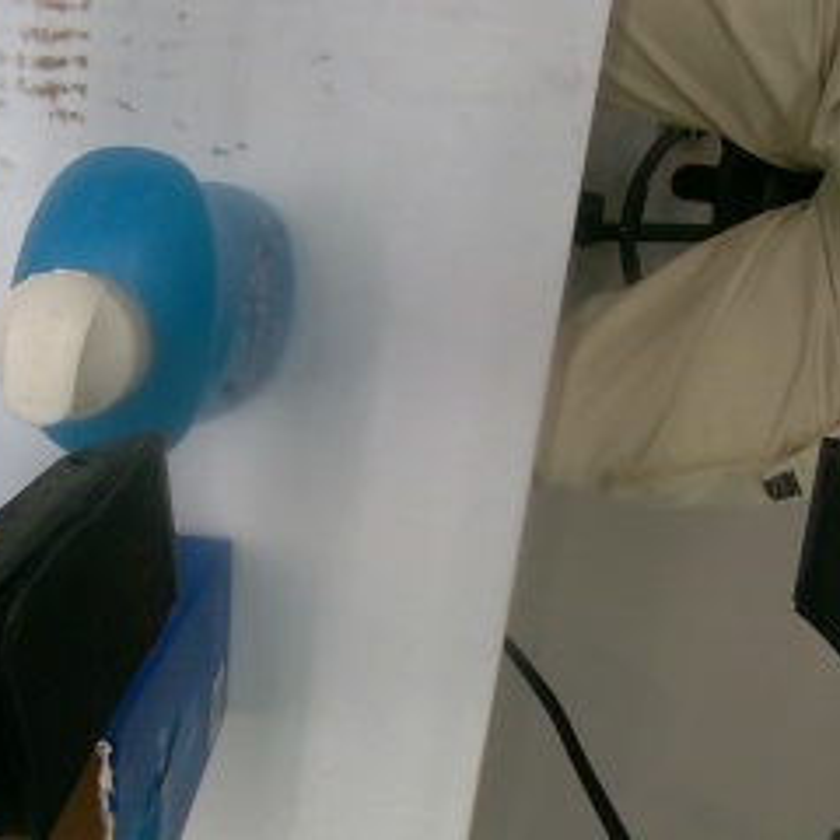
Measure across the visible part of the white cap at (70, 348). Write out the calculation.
Real span ≈ 3.2 cm
Edge pixels: (56, 274), (84, 415)
Span in the image = √((84 − 56)² + (415 − 274)²) = 144 px
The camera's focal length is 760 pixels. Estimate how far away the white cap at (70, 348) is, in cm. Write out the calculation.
Distance = focal length × real span / span in the image = 760 × 3.2 / 144 = 16.9 cm
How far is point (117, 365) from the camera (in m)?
0.167
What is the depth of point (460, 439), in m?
0.362
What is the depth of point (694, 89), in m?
0.475
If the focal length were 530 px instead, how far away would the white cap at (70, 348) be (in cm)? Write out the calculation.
Distance = focal length × real span / span in the image = 530 × 3.2 / 144 = 11.8 cm
